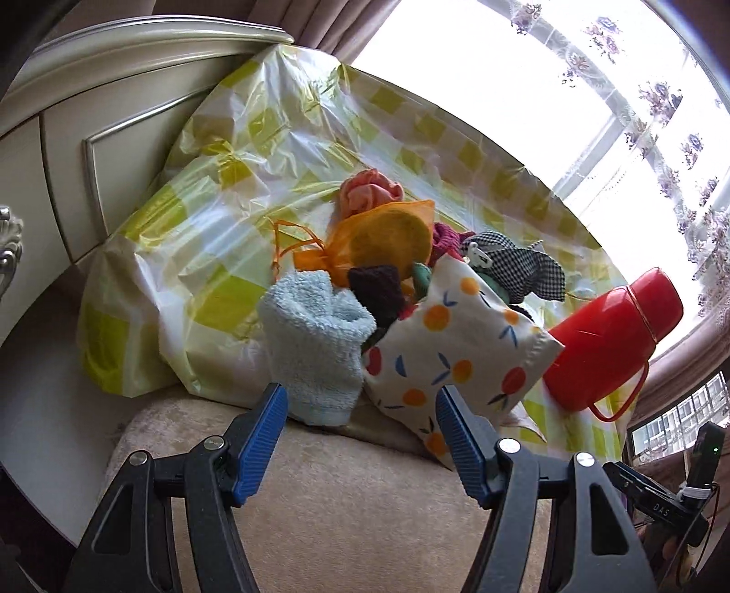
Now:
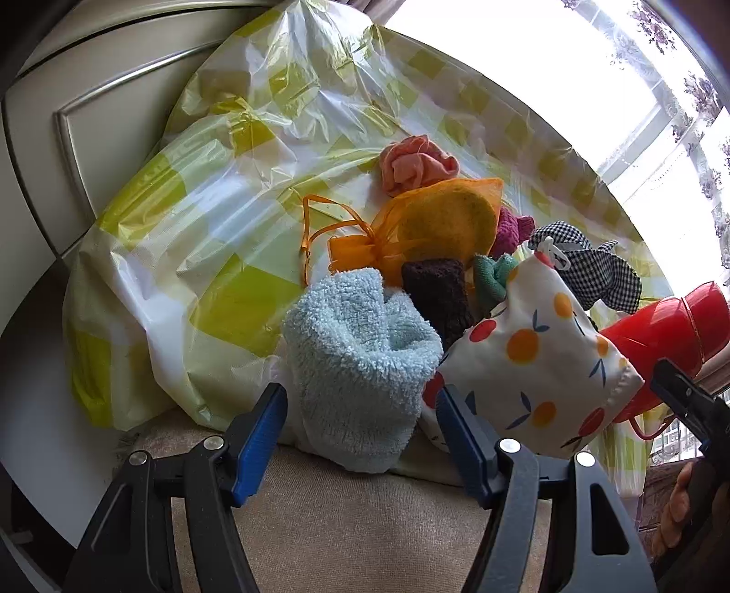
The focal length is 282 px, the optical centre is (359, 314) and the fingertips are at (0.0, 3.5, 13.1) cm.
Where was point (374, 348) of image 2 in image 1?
[319, 316]
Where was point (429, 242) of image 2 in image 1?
[372, 253]
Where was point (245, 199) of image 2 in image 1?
[229, 224]
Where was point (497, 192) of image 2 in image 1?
[430, 211]
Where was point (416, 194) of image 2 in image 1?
[360, 216]
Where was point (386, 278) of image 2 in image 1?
[334, 278]
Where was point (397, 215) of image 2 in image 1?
[345, 233]
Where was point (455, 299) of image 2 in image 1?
[391, 295]
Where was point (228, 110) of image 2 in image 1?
[217, 152]
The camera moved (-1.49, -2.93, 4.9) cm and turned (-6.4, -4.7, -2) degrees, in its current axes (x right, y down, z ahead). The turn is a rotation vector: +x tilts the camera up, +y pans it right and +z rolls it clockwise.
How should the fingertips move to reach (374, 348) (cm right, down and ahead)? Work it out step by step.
Same point in image 1: (319, 316)
Lens distortion: small
Without the rotation = (319, 316) rotated by (6.4, 4.7, 2) degrees = (343, 283)
Disparity in y = 283 - 348 = -65 px
Pixels from centre = 283 - 314 = -31 px
Depth = (focal length * move down - pixels from centre * move ahead) / disparity = (282 * (-2.93) - (-31) * 4.9) / (-65) = (-826.26 - (-151.9)) / (-65) = -674.36 / (-65) = 10.4 cm
Right of the camera = (x - centre x) * depth / focal length = (374 - 359) * 10.4 / 282 = 0.6 cm
Down from the camera = (y - centre y) * depth / focal length = (348 - 314) * 10.4 / 282 = 1.3 cm
From the fingertips = (right, down, depth) - fingertips = (0.6, 1.3, 10.4) - (0.0, 3.5, 13.1) = (0.6, -2.2, -2.7) cm
Is that point where the fingertips would close? no
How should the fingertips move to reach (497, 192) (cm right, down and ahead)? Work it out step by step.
Same point in image 1: (430, 211)
Lens distortion: too large to triangulate
Estimated depth ≈ 18.3 cm
Right of the camera ≈ 10.5 cm
Down from the camera ≈ -9.4 cm
From the fingertips = (right, down, depth) - fingertips = (10.5, -9.4, 18.3) - (0.0, 3.5, 13.1) = (10.5, -12.9, 5.2) cm
Is that point where the fingertips would close? no
